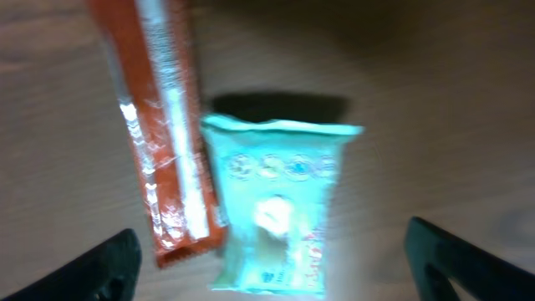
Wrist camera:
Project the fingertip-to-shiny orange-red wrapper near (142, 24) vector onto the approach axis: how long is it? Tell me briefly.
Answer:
0.069 m in the pointing direction.
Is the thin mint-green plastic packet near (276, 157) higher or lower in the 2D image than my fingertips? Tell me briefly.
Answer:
In the 2D image, the thin mint-green plastic packet near (276, 157) appears higher than the fingertips.
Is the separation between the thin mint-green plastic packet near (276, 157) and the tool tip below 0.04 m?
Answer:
no
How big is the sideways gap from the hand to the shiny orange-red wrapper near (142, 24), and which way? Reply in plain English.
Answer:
For the shiny orange-red wrapper near (142, 24): 0.059 m to the left.
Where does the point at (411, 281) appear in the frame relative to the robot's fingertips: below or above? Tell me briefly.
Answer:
The point at (411, 281) appears below the robot's fingertips in the frame.
